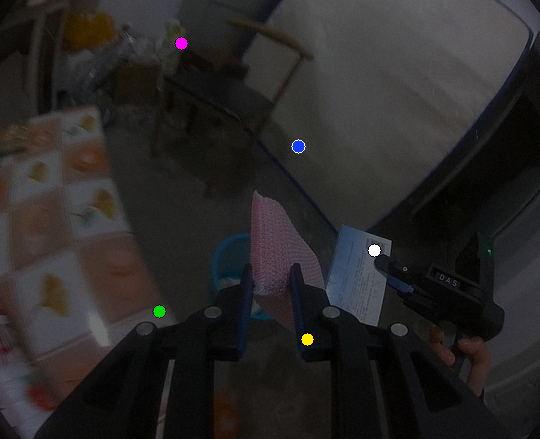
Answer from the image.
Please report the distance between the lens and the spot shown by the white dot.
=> 24.3 cm.
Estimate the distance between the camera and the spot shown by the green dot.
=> 20.0 cm.
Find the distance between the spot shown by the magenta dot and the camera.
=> 108.0 cm.
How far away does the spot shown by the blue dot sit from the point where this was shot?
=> 124.4 cm.
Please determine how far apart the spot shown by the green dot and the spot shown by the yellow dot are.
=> 19.5 cm.
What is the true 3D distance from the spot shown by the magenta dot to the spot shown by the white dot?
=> 165.4 cm.
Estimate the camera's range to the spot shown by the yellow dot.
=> 6.5 cm.
